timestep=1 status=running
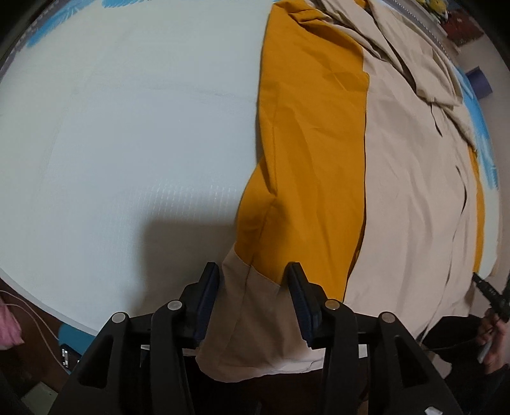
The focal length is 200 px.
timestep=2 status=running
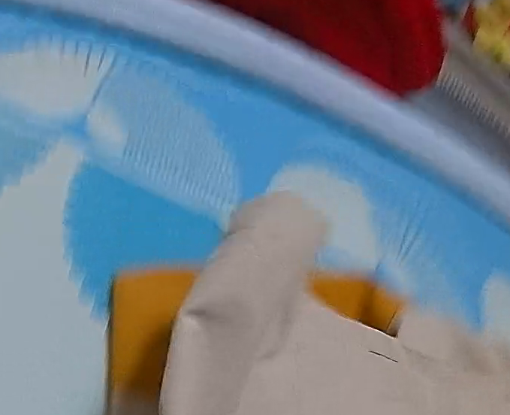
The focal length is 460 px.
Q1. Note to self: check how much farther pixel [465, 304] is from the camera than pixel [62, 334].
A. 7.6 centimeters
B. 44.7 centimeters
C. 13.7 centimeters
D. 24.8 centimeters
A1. D

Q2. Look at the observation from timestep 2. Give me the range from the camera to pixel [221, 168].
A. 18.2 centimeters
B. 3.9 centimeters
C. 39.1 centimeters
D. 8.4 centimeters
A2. C

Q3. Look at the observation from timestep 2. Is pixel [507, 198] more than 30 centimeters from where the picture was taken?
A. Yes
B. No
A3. A

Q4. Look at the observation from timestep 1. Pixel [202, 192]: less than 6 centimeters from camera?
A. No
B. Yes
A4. A

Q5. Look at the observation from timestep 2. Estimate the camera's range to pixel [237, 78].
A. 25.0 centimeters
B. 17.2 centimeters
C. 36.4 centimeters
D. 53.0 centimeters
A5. D

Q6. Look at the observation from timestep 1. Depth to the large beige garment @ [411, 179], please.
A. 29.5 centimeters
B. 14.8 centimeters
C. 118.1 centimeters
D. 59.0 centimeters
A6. B

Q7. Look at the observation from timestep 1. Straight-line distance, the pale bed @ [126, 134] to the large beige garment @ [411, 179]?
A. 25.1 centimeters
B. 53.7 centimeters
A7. A

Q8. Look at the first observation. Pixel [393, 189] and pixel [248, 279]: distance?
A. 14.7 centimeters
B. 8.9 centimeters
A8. A

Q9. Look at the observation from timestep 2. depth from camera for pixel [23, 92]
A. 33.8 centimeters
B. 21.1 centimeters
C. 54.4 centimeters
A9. A

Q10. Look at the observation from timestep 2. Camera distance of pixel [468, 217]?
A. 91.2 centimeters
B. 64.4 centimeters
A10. B

